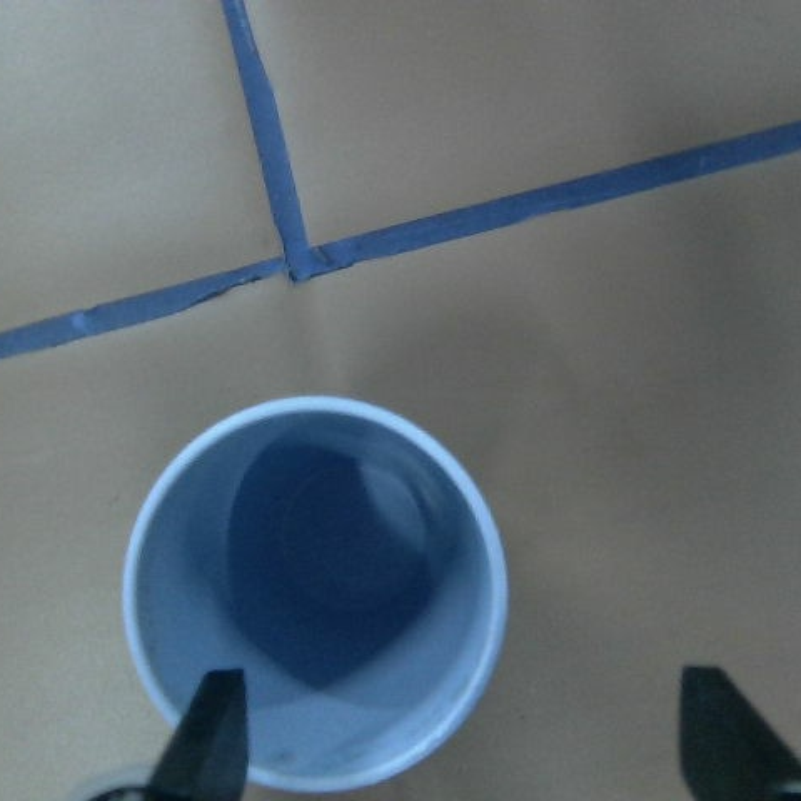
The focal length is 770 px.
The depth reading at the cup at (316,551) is 0.256 m.
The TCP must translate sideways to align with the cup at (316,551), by 0.043 m to the left.
